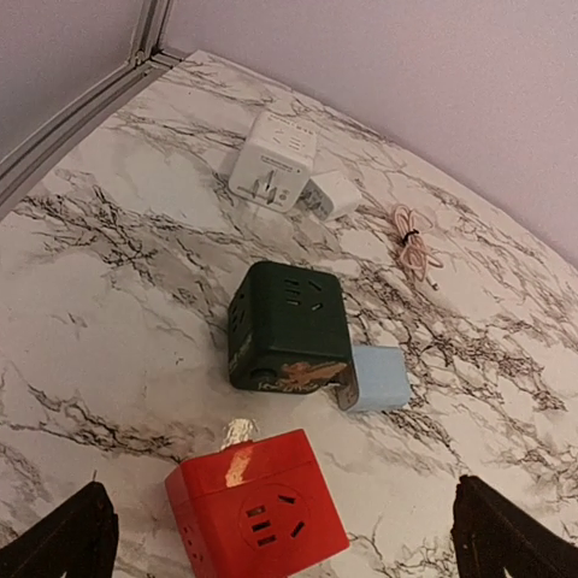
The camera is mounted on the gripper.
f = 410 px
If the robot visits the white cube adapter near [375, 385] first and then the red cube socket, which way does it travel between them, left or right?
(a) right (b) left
b
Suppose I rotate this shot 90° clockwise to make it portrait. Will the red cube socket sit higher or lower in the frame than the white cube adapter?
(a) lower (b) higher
b
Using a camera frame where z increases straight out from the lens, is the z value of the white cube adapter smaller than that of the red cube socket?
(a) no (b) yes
a
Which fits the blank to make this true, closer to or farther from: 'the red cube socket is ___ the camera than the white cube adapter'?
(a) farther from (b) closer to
b
